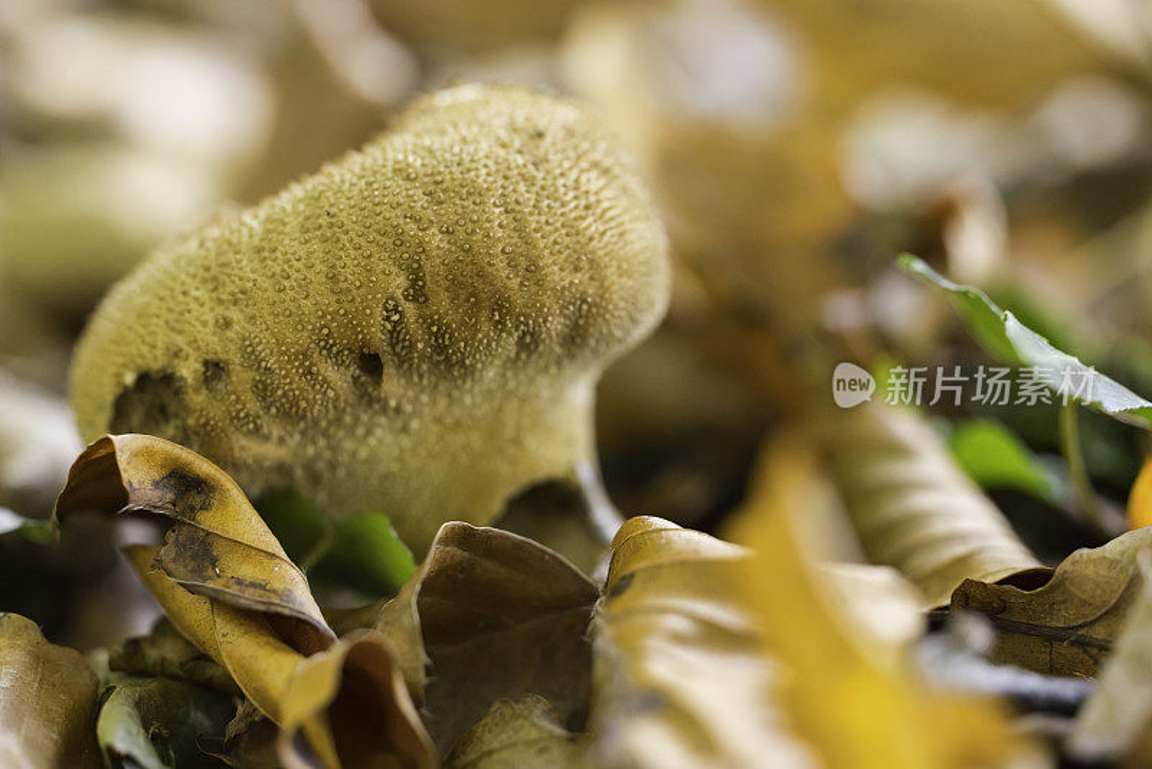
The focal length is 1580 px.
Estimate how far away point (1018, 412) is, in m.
0.170
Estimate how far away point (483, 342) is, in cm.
12.6
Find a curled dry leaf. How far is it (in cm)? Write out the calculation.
Location: (196, 527)
Opposite edges: (90, 447), (331, 634)
Size in pixels = √((331 − 90)² + (634 − 447)²) = 305 px
Physical size ≈ 2.4 cm
Distance from the camera = focal length × physical size ÷ size in pixels = 1580 × 2.4 ÷ 305 = 12.4 cm
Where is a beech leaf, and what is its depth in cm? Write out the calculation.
Location: (491, 627)
Opposite edges: (376, 621), (586, 638)
Size in pixels = √((586 − 376)² + (638 − 621)²) = 211 px
Physical size ≈ 1.7 cm
Distance from the camera = focal length × physical size ÷ size in pixels = 1580 × 1.7 ÷ 211 = 12.7 cm
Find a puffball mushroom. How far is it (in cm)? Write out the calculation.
Location: (396, 314)
Opposite edges: (81, 426), (660, 223)
Size in pixels = √((660 − 81)² + (426 − 223)²) = 614 px
Physical size ≈ 5.0 cm
Distance from the camera = focal length × physical size ÷ size in pixels = 1580 × 5.0 ÷ 614 = 12.9 cm
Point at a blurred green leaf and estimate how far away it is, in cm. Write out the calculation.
Location: (339, 545)
Opposite edges: (257, 507), (411, 575)
Size in pixels = √((411 − 257)² + (575 − 507)²) = 168 px
Physical size ≈ 1.4 cm
Distance from the camera = focal length × physical size ÷ size in pixels = 1580 × 1.4 ÷ 168 = 13.2 cm
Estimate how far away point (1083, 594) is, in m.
0.122
